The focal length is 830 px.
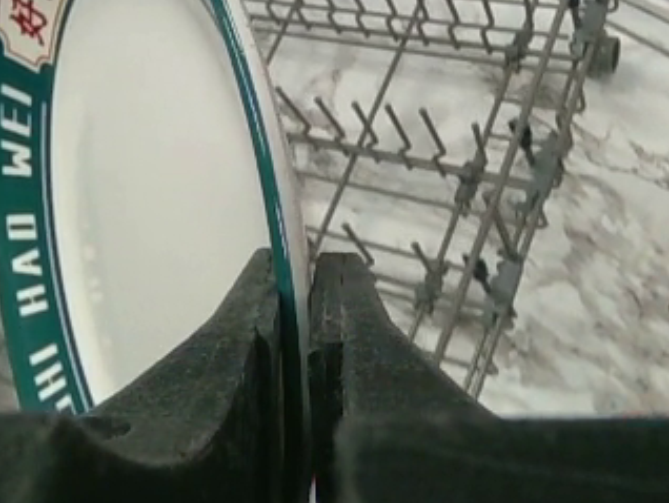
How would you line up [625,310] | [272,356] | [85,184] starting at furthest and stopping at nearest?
[625,310], [85,184], [272,356]

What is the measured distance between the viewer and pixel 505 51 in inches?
22.53

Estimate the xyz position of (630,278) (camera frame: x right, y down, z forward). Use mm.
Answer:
(188, 17, 528)

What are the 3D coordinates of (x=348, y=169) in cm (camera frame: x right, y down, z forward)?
(1.0, -5.9, 58.6)

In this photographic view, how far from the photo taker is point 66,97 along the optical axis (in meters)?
0.250

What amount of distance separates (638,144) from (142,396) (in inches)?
21.03

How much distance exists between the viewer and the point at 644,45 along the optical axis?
588 mm

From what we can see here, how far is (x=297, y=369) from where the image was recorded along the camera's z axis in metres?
0.117

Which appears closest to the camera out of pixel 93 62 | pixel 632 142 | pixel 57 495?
pixel 57 495

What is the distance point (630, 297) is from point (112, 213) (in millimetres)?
377

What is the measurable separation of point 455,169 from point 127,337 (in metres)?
0.337

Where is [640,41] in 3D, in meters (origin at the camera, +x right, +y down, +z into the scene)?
(0.225, -0.154, 0.591)

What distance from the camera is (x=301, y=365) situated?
0.118m

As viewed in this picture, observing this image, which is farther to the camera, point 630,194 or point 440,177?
point 440,177

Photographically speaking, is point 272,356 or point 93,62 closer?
point 272,356

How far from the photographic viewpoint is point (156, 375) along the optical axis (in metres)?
0.092

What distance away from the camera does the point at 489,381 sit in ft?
1.747

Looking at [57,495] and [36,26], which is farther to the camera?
[36,26]

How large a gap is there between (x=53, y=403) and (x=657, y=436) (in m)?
0.261

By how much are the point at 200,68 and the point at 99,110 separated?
61 mm

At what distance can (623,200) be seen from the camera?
54.8 cm

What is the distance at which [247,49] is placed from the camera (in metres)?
0.125

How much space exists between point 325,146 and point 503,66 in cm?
14.6
